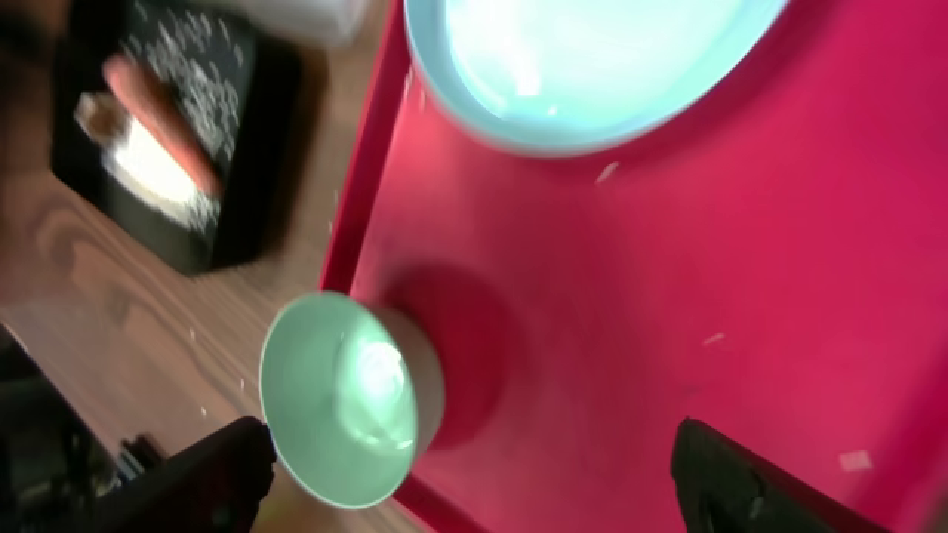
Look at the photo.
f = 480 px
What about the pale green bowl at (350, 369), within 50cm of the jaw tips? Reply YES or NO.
YES
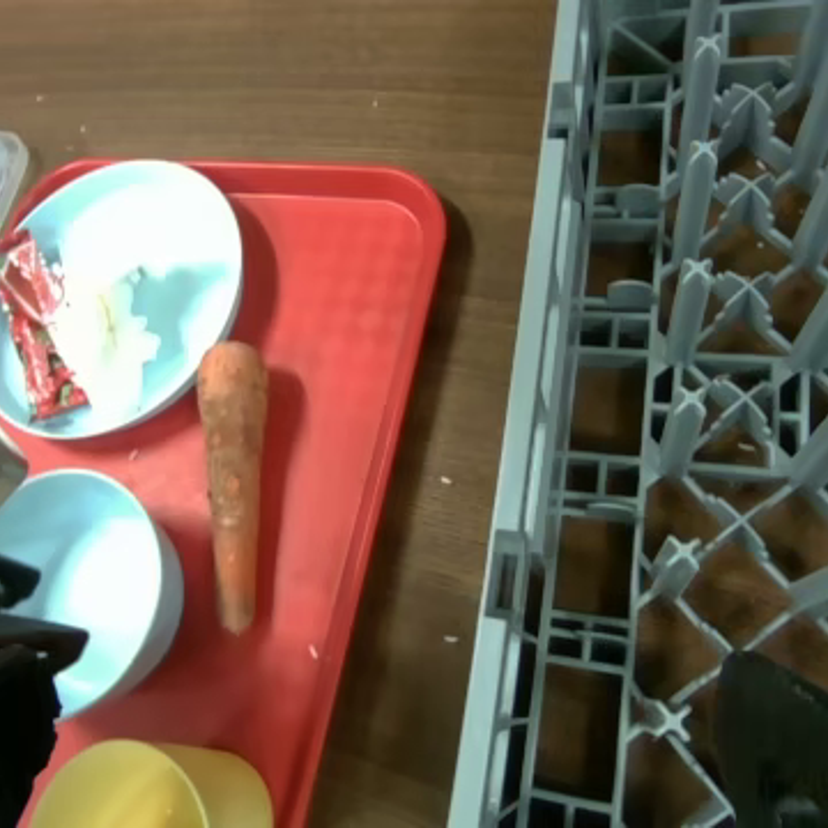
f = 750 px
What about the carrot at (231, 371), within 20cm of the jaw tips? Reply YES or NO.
NO
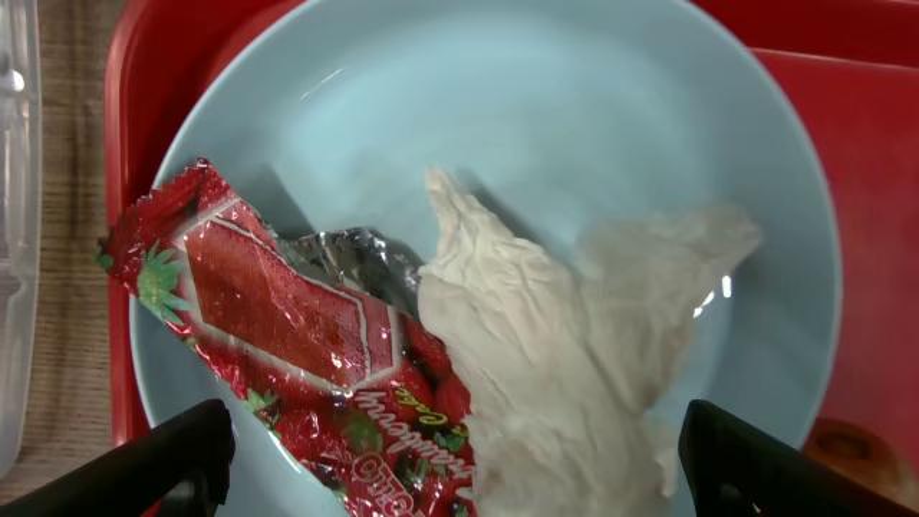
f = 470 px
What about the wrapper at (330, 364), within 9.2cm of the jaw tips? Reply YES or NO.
YES
